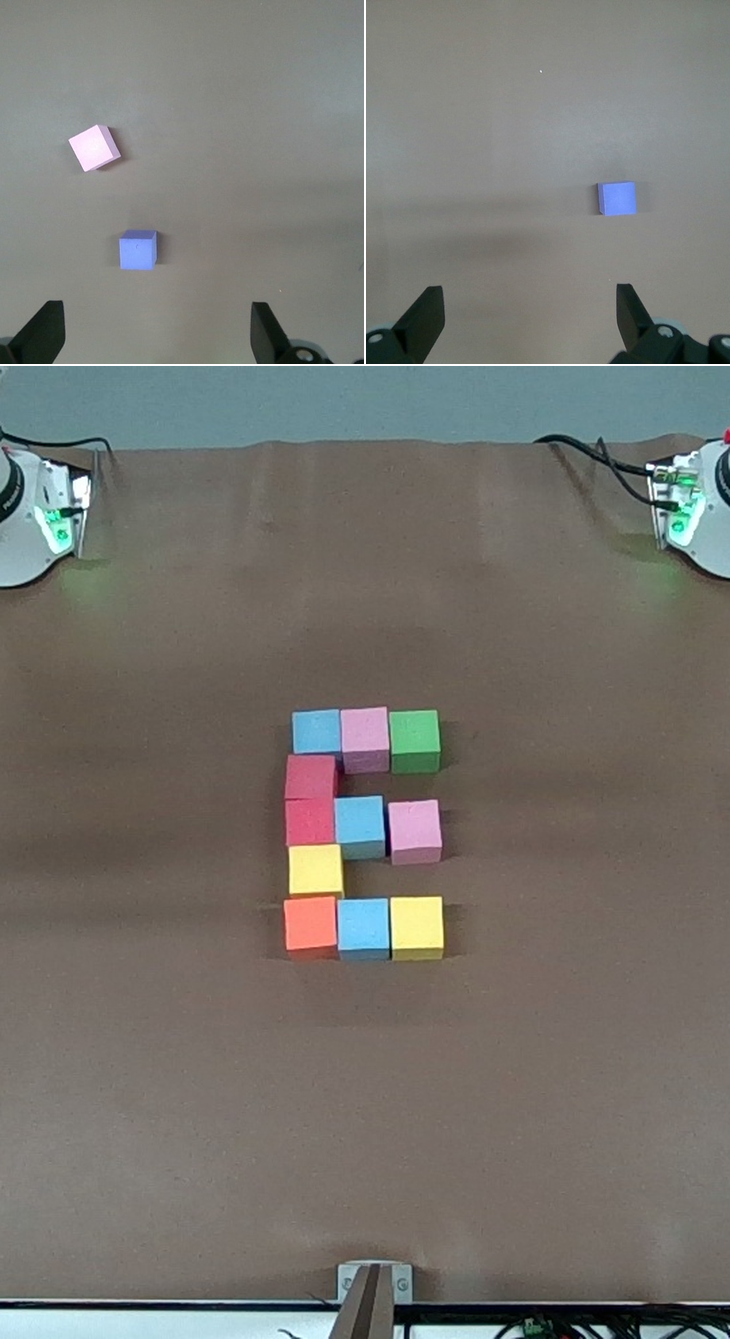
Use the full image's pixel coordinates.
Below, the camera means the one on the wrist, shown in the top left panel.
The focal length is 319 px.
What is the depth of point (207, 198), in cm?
61.5
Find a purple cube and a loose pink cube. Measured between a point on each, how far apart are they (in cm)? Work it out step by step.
Purple cube: at (138, 249), depth ≈ 58.0 cm
Loose pink cube: at (93, 147), depth ≈ 55.7 cm
Offset in the image plane ≈ 19.8 cm
Depth offset = 58.0 − 55.7 = 2.3 cm
Total distance = √(offset in the image plane² + depth offset²) = √(19.8² + 2.3²) = 19.9 cm
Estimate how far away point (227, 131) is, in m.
0.591
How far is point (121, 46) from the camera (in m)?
0.581
